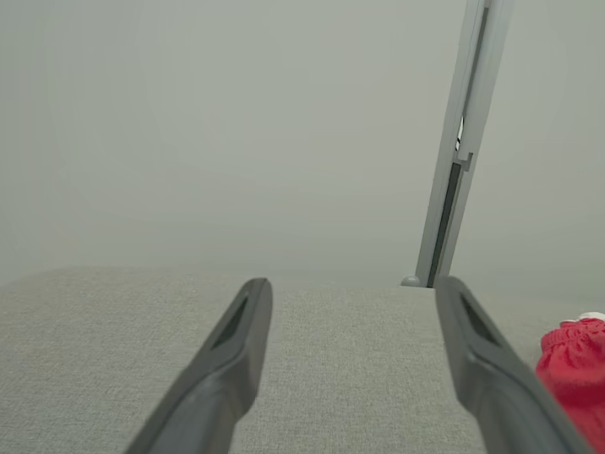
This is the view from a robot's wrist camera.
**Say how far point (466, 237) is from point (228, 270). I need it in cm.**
Roughly 48.8 centimetres.

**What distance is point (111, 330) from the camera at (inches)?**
15.2 inches or so.

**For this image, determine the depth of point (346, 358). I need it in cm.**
Point (346, 358) sits about 34.8 centimetres away.

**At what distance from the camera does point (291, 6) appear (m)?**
Estimated at 0.718 metres.

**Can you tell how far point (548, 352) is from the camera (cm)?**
28.5 centimetres.

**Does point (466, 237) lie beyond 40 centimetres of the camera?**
Yes

